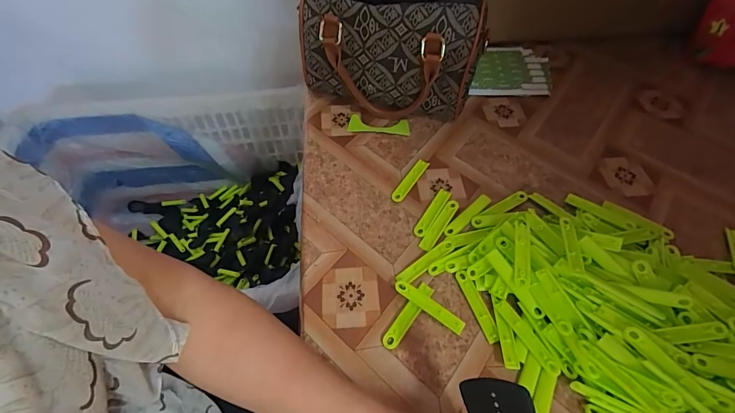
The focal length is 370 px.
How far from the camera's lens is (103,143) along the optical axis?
1.11m

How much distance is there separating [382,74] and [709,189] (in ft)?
1.43

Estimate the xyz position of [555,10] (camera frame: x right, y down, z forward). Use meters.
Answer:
(0.322, -0.337, 0.632)

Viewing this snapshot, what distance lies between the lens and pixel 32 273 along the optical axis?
0.19 metres

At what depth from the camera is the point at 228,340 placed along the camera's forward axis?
29.2cm

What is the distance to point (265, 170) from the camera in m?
1.27

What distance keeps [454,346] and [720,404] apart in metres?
0.21

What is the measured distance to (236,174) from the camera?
1.26 metres

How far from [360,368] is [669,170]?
1.518ft

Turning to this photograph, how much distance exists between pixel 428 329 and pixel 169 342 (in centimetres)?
22.5

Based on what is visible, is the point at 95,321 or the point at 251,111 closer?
the point at 95,321

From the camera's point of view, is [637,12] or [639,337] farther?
[637,12]

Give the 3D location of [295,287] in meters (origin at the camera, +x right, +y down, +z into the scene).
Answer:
(-0.134, 0.153, 0.692)

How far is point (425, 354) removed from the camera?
1.136 feet

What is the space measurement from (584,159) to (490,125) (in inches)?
5.19

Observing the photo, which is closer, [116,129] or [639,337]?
[639,337]

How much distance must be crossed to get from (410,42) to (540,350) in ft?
1.21

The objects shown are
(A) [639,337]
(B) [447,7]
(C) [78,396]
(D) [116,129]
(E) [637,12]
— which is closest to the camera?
(C) [78,396]

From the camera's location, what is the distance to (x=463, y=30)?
43.0 cm

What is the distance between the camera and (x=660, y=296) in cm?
34.2

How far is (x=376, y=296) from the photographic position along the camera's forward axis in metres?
0.38

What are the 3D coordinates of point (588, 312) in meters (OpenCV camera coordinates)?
(0.204, 0.098, 0.339)

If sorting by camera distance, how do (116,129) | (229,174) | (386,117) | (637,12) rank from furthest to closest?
1. (229,174)
2. (116,129)
3. (637,12)
4. (386,117)
